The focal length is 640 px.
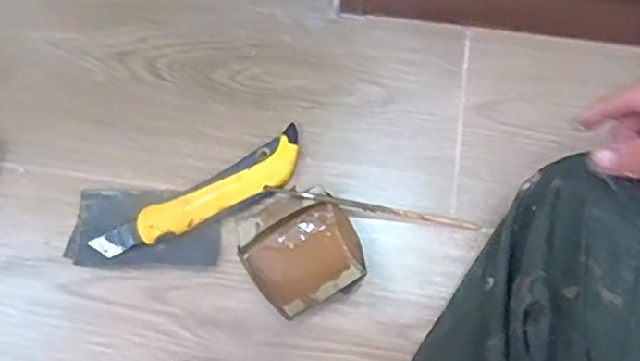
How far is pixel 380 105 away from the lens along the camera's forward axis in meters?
0.554

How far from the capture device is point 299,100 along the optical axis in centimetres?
55.3

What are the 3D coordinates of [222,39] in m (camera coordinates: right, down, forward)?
(-0.087, -0.125, 0.566)

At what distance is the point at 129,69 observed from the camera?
56.0cm

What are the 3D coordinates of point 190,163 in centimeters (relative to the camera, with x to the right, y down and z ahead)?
(-11.0, -1.5, 54.1)

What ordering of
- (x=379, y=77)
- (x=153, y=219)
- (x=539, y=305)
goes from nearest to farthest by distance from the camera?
(x=539, y=305) < (x=153, y=219) < (x=379, y=77)

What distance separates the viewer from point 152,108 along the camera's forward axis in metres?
0.552

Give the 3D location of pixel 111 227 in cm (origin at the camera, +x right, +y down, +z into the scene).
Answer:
(-17.0, 3.8, 51.9)

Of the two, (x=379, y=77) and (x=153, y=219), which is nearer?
(x=153, y=219)

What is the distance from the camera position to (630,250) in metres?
0.396

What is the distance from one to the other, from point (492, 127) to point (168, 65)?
0.939 feet

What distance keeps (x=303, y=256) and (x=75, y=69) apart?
10.34 inches

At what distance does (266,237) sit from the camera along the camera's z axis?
1.684 ft

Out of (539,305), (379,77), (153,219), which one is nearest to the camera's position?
(539,305)

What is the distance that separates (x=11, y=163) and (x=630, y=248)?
1.589 ft

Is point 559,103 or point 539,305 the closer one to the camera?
point 539,305

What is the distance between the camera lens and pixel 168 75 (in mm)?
559

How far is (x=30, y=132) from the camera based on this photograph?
55.1cm

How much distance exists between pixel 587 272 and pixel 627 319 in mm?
35

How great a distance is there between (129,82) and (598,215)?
0.392 metres

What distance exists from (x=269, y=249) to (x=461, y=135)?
190 millimetres

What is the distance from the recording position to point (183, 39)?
56.6cm

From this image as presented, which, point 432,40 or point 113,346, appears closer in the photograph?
point 113,346
